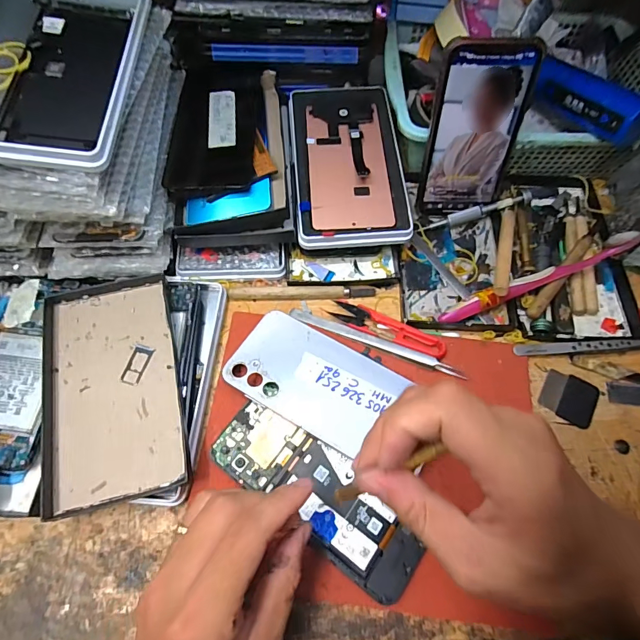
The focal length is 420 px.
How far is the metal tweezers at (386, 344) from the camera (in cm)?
35.1
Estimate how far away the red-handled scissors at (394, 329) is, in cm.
35.4
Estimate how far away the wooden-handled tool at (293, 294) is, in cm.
37.4
